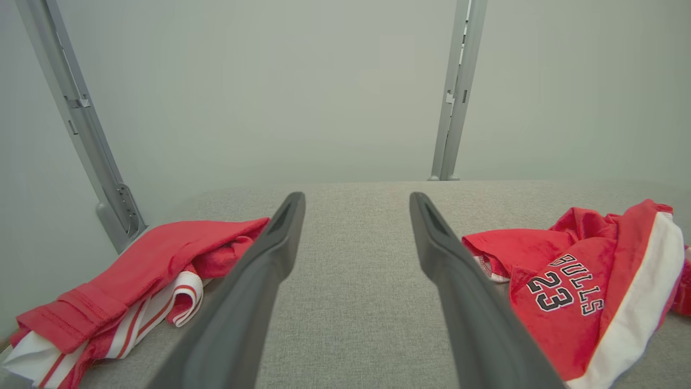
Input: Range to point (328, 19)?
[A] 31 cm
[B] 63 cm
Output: B
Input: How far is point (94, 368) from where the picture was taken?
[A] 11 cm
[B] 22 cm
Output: B
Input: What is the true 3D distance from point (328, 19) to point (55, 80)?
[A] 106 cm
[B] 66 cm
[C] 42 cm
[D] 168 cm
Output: B
